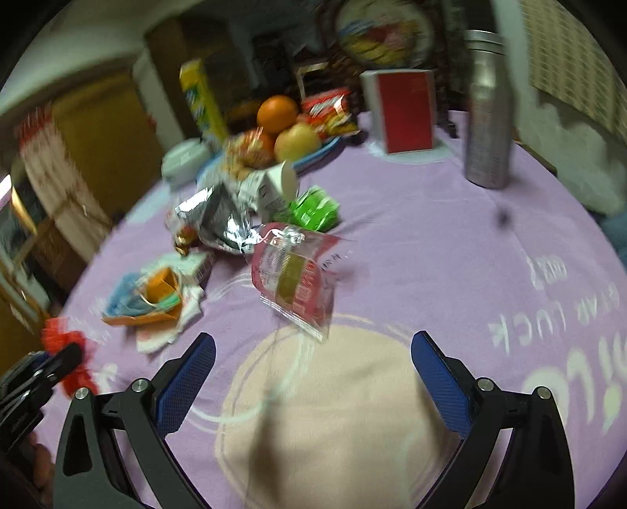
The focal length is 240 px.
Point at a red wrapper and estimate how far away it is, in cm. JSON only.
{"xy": [297, 274], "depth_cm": 16.1}
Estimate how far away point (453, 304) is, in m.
0.156
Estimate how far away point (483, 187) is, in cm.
23.9
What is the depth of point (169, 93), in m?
1.528
